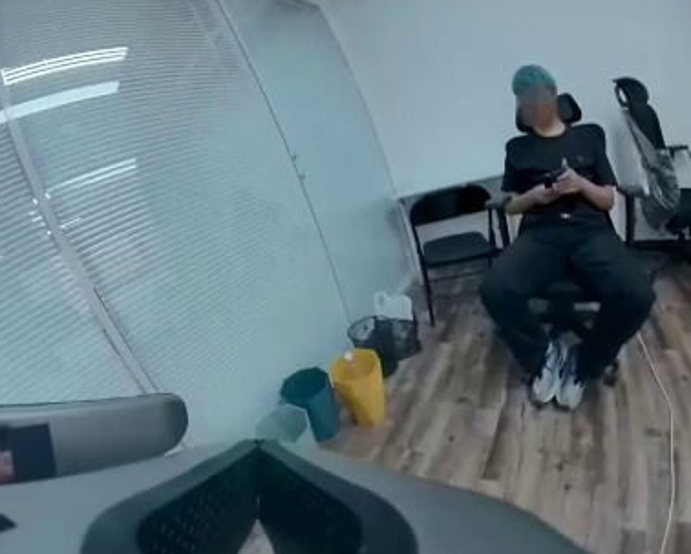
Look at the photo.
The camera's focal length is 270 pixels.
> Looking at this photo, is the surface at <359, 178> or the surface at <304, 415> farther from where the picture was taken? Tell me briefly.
The surface at <359, 178> is deeper.
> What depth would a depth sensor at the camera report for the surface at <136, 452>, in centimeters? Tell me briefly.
6.9 cm.
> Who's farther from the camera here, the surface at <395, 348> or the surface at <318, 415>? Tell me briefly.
The surface at <395, 348> is further away.
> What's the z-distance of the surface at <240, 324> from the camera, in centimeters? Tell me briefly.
Around 97.8 cm.
